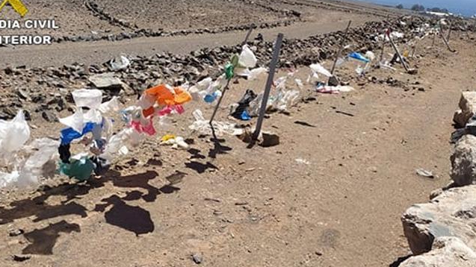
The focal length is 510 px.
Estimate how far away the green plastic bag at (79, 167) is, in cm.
520.3
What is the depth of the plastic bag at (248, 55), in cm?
743.8
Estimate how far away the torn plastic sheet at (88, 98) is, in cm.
514.1
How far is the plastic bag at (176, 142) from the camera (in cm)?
694.9
